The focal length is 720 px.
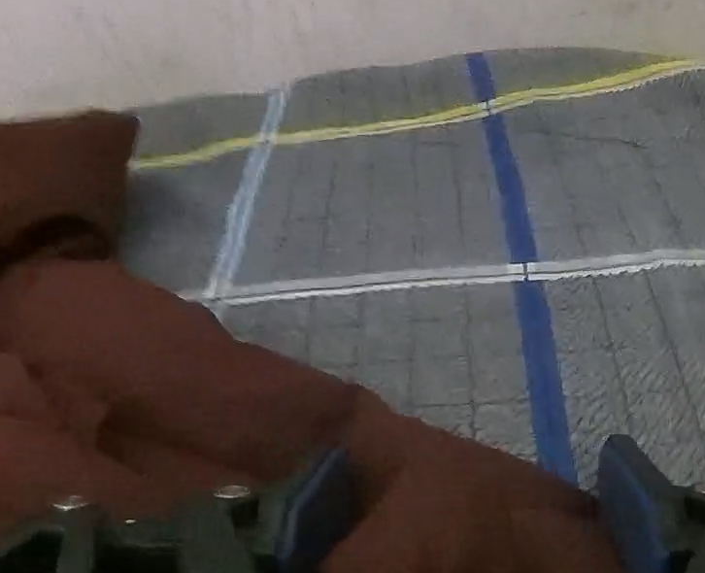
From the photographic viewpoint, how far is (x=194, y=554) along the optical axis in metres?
0.08

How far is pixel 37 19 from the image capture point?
43.7 centimetres

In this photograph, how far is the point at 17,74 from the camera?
1.514 feet

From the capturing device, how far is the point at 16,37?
0.45m

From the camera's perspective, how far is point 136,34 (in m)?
0.44

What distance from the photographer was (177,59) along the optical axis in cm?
44.2

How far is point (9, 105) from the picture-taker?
476 millimetres

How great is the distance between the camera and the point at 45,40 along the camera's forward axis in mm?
446

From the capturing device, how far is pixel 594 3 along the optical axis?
0.38m
